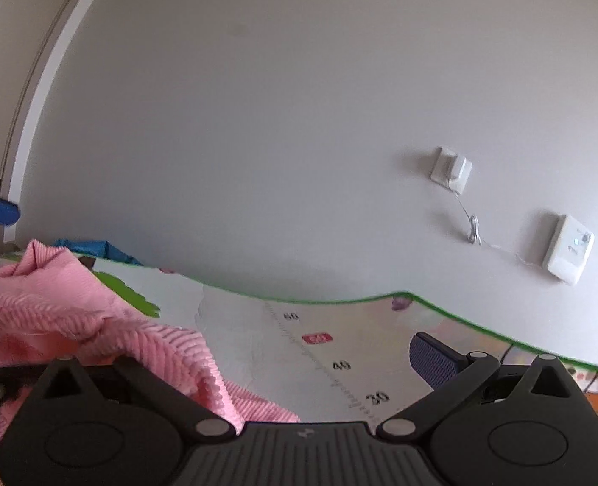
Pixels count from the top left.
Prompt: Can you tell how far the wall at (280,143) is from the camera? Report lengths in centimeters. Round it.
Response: About 71 cm

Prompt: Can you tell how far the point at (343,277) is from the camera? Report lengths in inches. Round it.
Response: About 28 in

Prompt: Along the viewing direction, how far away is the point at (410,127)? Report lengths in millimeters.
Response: About 657 mm

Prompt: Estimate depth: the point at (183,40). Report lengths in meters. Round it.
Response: About 0.71 m

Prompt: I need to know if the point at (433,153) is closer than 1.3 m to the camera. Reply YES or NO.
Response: YES

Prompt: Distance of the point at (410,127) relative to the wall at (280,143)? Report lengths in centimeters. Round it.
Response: About 30 cm

